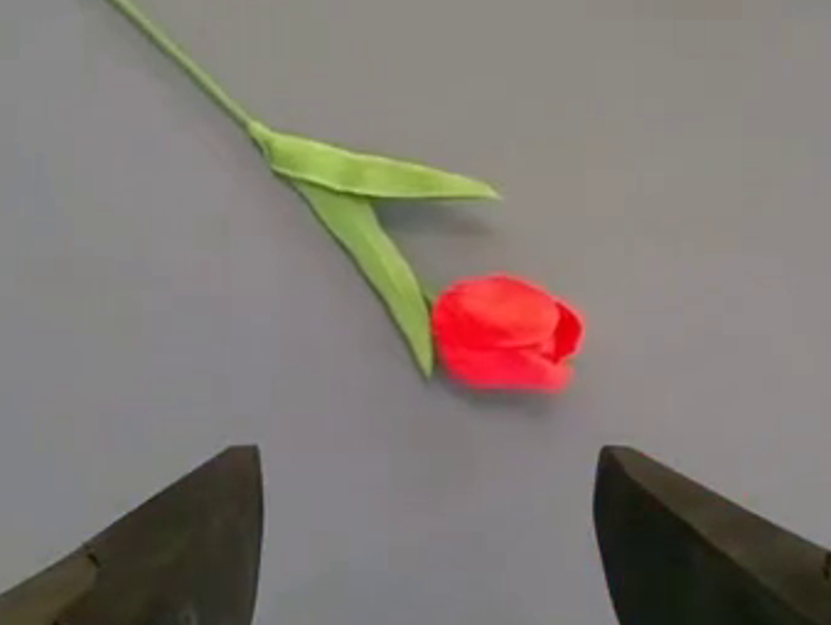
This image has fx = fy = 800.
The span of the red tulip at column 510, row 326 from edge to edge is 0.045 m.
